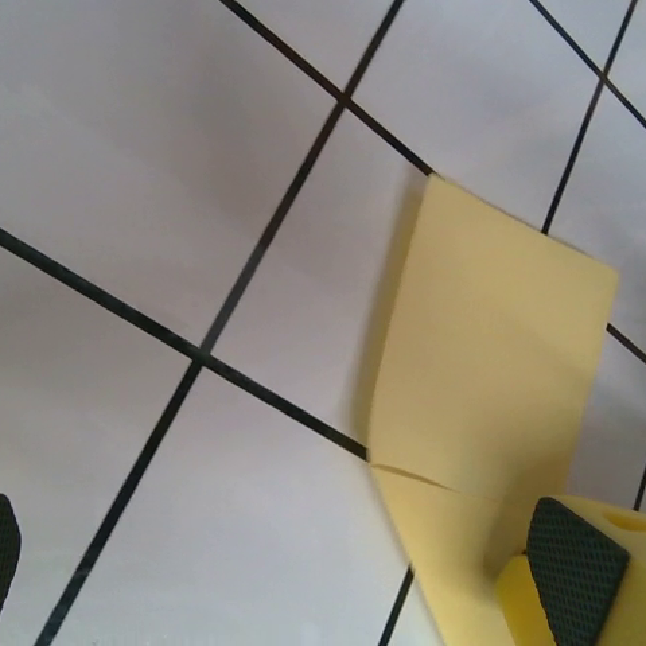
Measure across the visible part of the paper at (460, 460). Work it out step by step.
Real span: about 14.2 cm
Edge pixels: (424, 592), (525, 225)
Apparent span = sqrt((525 - 424)^2 + (592 - 225)^2) = 381 px
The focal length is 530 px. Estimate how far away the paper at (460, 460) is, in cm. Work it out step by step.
Depth = focal length * real span / apparent span = 530 * 14.2 / 381 = 19.8 cm
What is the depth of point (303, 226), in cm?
17.0
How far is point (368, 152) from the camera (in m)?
0.182
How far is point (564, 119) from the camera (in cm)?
22.3
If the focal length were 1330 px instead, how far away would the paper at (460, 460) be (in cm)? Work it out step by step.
Depth = focal length * real span / apparent span = 1330 * 14.2 / 381 = 49.6 cm
